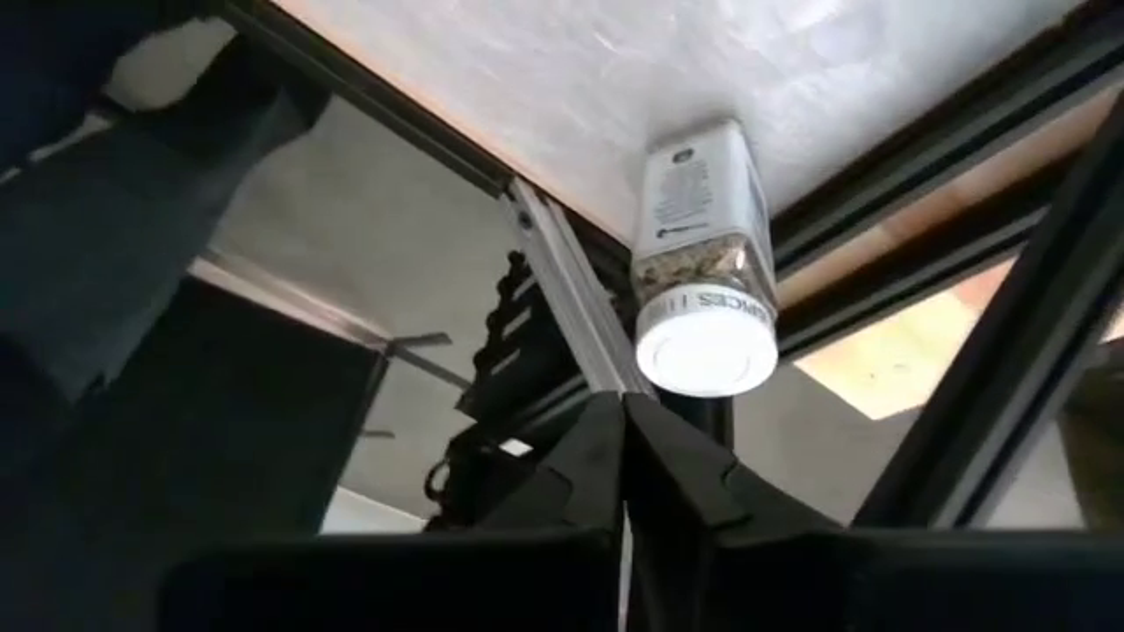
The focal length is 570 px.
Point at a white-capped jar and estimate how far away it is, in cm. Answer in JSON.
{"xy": [705, 281], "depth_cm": 18.0}
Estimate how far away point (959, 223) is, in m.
0.250
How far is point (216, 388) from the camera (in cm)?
170.8
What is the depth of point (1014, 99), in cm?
19.7
